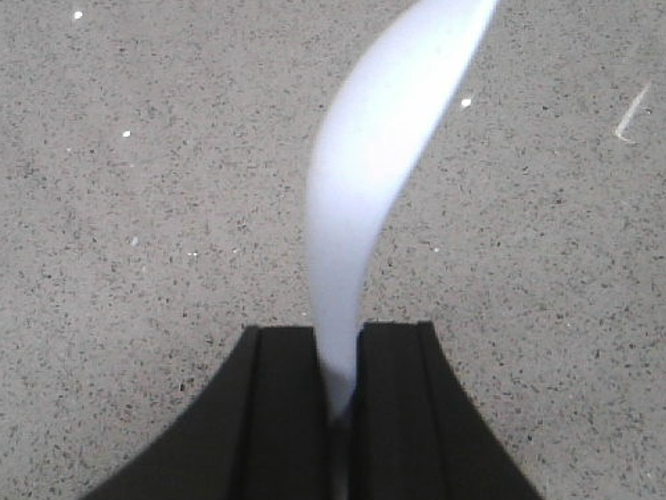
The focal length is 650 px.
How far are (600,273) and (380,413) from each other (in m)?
0.316

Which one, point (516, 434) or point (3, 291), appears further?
point (3, 291)

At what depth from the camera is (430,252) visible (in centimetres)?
38.0

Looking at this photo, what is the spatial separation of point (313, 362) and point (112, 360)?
28.5cm

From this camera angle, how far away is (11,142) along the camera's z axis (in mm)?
417

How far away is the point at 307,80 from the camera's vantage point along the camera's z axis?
16.94 inches

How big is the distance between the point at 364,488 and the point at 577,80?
15.84 inches

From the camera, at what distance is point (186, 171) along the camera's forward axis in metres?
0.405

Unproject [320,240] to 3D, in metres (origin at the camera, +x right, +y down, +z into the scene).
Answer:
(-0.002, -0.001, 0.103)

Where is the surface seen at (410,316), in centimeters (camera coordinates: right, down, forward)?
(4.3, 3.7, 36.5)

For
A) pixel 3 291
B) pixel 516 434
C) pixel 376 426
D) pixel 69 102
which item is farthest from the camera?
pixel 69 102

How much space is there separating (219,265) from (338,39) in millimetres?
181

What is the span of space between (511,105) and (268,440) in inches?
14.59

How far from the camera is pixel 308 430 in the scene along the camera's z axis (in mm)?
91

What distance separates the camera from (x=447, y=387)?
9.6 centimetres

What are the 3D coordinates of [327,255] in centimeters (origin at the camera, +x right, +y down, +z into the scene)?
(-0.1, 0.1, 10.3)

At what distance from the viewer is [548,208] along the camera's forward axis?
388 mm

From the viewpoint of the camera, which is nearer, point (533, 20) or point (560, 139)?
point (560, 139)

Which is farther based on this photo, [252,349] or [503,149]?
[503,149]

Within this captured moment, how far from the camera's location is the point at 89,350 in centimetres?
36.3

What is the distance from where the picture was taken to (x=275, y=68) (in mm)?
435

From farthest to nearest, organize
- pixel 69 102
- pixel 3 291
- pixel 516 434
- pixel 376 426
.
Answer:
pixel 69 102 → pixel 3 291 → pixel 516 434 → pixel 376 426

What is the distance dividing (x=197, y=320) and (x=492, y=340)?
0.162 meters
